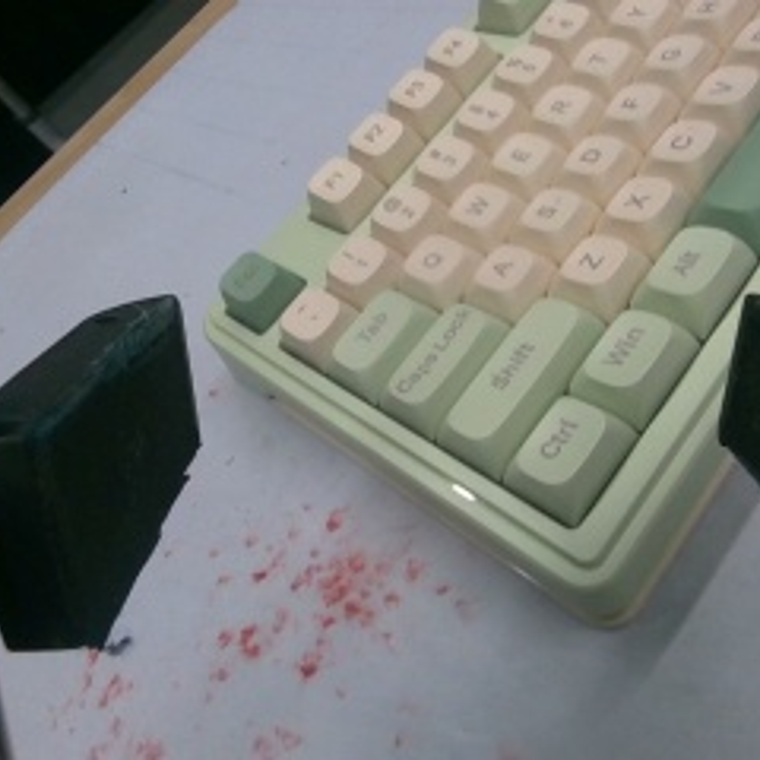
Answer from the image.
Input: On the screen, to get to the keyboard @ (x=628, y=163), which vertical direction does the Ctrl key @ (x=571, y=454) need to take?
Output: Up.
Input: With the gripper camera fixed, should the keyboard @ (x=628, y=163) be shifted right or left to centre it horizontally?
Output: Left.
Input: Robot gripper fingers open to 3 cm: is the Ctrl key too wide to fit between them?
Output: No.
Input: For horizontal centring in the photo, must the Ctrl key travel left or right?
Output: Left.
